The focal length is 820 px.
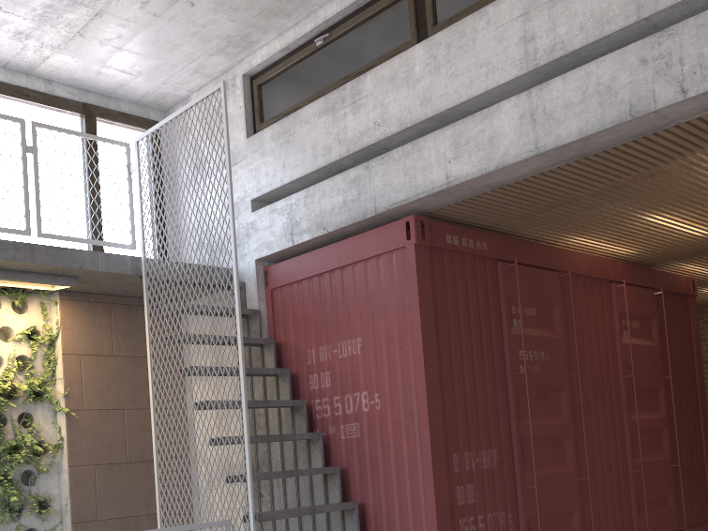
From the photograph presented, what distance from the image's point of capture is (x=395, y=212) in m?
6.53

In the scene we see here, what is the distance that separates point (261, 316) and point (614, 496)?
3812 millimetres

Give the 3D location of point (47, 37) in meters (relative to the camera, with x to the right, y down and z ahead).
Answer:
(-2.57, -1.88, 7.53)

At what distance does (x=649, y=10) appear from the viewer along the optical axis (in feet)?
16.4

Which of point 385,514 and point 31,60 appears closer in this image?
point 385,514

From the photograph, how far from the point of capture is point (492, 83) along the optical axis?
5.83 m

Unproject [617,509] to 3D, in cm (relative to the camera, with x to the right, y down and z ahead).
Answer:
(257, 236, 763)

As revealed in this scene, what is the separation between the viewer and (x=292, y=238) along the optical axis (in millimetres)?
7317

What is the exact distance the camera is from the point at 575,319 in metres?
7.76

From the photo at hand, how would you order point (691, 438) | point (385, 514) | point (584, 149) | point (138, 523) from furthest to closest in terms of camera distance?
point (691, 438) → point (138, 523) → point (385, 514) → point (584, 149)

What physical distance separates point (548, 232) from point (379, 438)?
97.3 inches

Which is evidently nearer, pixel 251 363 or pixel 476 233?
pixel 476 233

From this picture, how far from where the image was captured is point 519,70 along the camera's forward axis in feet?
18.6

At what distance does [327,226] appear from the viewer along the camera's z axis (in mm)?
6978

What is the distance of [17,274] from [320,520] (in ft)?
10.3

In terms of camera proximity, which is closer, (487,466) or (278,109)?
(487,466)

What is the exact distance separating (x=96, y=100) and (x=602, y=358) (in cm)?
556

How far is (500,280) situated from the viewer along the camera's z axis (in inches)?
277

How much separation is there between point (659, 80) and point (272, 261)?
3.97 metres

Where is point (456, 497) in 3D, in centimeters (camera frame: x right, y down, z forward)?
(78, 177, 611)

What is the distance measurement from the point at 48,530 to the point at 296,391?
252cm

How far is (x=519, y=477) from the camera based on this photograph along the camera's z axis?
21.7ft

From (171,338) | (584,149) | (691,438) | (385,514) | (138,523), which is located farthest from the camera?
(691,438)
